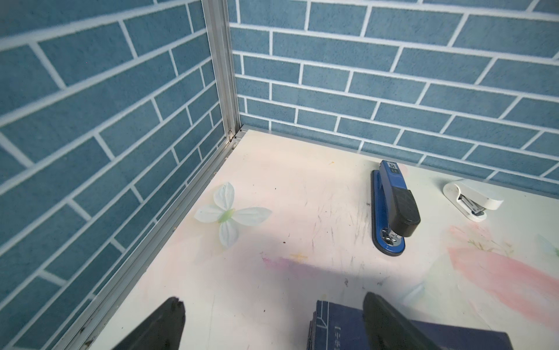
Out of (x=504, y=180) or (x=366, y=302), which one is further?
(x=504, y=180)

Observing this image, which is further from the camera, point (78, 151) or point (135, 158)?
point (135, 158)

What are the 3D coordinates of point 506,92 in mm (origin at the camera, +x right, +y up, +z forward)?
(355, 135, 298)

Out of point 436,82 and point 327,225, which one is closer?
point 327,225

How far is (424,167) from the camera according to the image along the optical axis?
1.359 feet

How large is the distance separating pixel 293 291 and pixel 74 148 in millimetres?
286

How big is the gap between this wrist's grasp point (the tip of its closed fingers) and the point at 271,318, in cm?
15.2

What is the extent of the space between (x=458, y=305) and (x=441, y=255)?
59 mm

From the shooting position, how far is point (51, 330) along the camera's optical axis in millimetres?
230

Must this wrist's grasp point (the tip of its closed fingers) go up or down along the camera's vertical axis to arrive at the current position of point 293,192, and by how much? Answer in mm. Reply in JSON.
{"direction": "up", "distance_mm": 41}

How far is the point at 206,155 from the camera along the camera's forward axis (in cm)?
45.0

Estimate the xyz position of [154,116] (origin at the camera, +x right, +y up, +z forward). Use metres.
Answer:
(-0.180, 0.099, 0.295)

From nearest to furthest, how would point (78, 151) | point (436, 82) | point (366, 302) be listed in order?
point (366, 302) < point (78, 151) < point (436, 82)

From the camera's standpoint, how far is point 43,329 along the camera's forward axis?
0.222 metres

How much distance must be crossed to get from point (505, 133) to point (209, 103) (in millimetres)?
540

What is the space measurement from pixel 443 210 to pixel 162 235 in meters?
0.445

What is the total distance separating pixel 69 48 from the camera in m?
0.187

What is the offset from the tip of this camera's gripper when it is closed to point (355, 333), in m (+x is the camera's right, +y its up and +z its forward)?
(0.072, -0.069, 0.075)

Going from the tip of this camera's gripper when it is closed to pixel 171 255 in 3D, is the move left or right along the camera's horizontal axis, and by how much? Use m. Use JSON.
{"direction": "left", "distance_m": 0.139}

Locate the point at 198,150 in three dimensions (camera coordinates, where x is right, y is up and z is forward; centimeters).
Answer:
(-16.0, 7.1, 41.6)

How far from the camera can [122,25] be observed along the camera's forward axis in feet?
0.740

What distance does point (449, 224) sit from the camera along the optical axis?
0.298m

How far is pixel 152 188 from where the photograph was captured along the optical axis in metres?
0.326

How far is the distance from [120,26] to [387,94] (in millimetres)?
405

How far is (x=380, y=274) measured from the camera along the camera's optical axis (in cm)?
25.1

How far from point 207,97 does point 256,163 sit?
16.7 cm

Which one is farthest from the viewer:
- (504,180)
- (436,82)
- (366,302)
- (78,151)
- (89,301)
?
(504,180)
